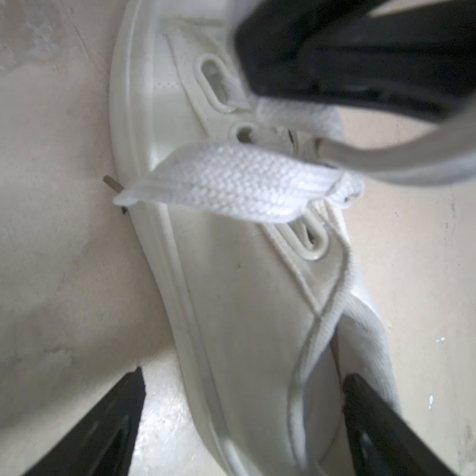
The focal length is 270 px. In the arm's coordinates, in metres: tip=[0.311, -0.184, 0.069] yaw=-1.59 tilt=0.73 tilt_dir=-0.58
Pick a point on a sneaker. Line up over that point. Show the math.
Sneaker: pixel (276, 324)
Going straight down, the gripper lands at: (240, 390)
Error right in the image ≈ 0.002 m
Error up in the image ≈ 0.024 m
Image right, in the arm's axes = (cos(yaw), sin(yaw)) = (cos(-1.59), sin(-1.59)) = (-0.019, -1.000)
Image up, in the arm's axes = (-sin(yaw), cos(yaw)) = (1.000, -0.019)
Move = error right × image right + error up × image up = 0.002 × (-0.019, -1.000) + 0.024 × (1.000, -0.019) = (0.024, -0.002) m
Goal = tip + move = (0.311, -0.184) + (0.024, -0.002) = (0.335, -0.186) m
Distance to move = √(0.024² + (-0.002)²) = 0.024 m
Already lined up (within 0.02 m)? 0.024 ≥ 0.02, so no
